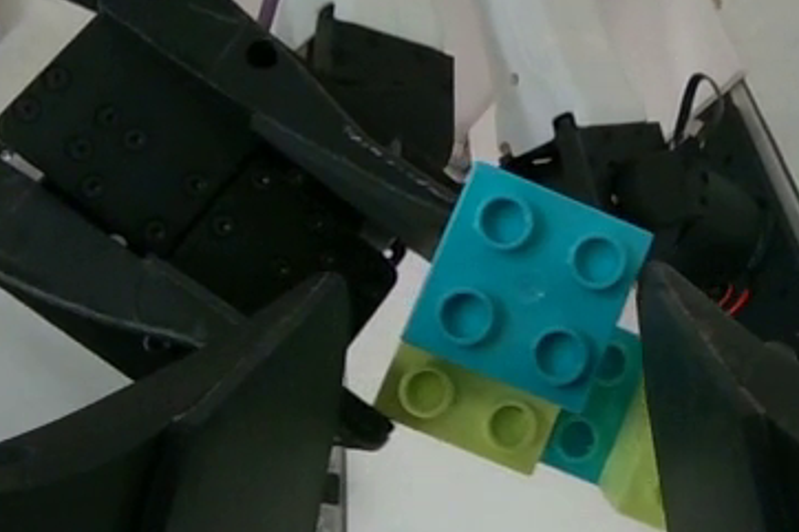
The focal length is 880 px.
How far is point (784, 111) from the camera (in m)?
0.516
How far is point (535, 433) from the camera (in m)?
0.148
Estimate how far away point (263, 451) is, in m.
0.095
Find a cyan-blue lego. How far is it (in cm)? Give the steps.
Pixel: (530, 277)
Edge pixels: (491, 376), (565, 198)
Span in the image = sqrt((565 - 491)^2 + (376 - 198)^2) = 193 px
True span: about 3.0 cm
Depth = focal length * true span / span in the image = 880 * 3.0 / 193 = 13.7 cm
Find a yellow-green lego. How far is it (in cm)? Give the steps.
Pixel: (446, 402)
Edge pixels: (388, 377), (547, 443)
Span in the image = sqrt((547 - 388)^2 + (443 - 377)^2) = 172 px
True span: about 3.0 cm
Depth = focal length * true span / span in the image = 880 * 3.0 / 172 = 15.3 cm
